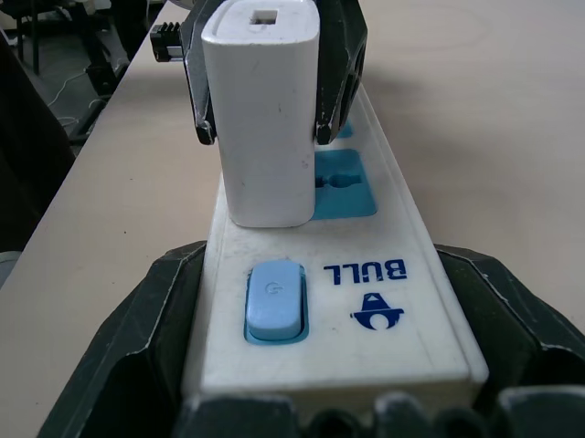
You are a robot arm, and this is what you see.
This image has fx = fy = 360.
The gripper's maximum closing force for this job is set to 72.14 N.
How much distance separates the camera from the power strip at pixel (339,265)?
Answer: Roughly 0.081 m.
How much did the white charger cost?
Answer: The photo can't show what the charger cost.
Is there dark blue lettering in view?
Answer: Yes, there is dark blue lettering in view.
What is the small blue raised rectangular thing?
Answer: It is a power switch button.
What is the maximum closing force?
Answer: 72.14 N
